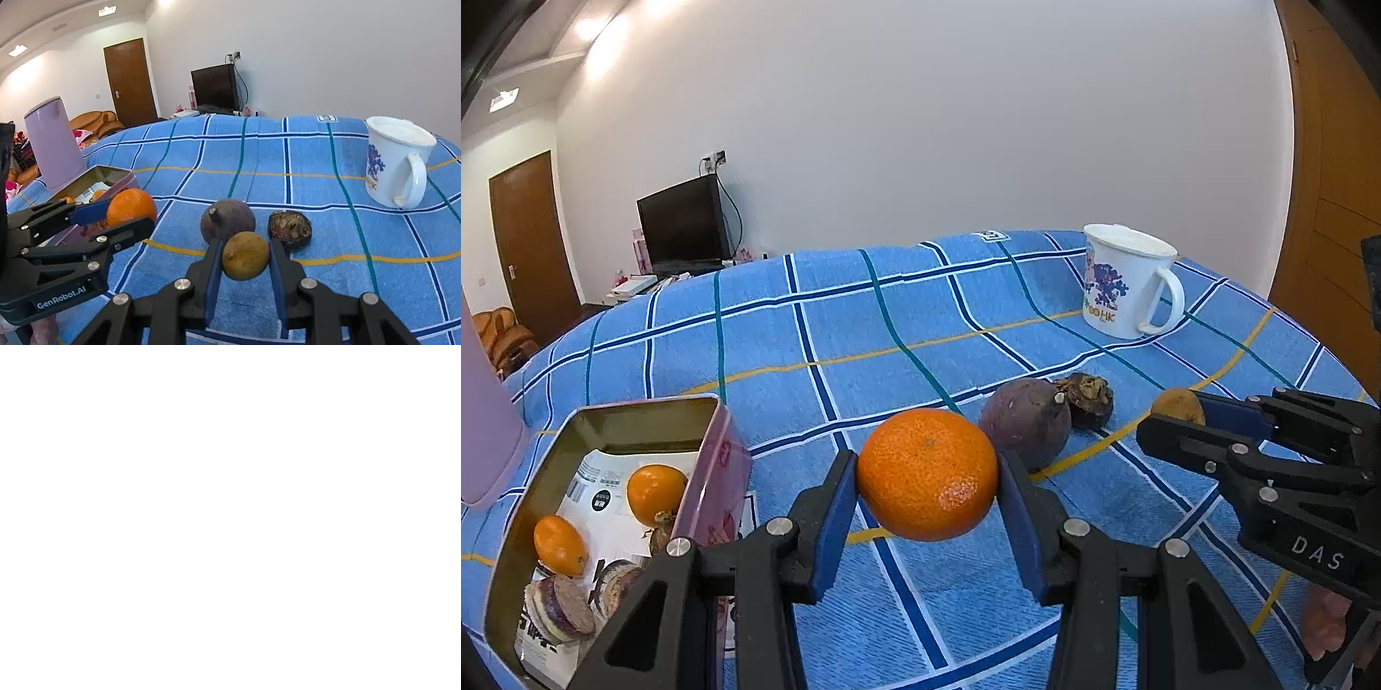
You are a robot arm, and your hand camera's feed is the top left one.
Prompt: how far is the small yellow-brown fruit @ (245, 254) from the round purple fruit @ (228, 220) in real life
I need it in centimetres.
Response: 7.2

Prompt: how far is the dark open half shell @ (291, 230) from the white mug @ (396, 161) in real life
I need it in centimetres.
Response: 14.4

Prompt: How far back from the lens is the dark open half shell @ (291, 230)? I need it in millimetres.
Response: 182

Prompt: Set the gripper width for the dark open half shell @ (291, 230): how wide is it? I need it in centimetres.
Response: 4.2

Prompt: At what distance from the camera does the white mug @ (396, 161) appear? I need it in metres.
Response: 0.181

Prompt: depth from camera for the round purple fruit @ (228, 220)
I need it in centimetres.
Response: 17.3

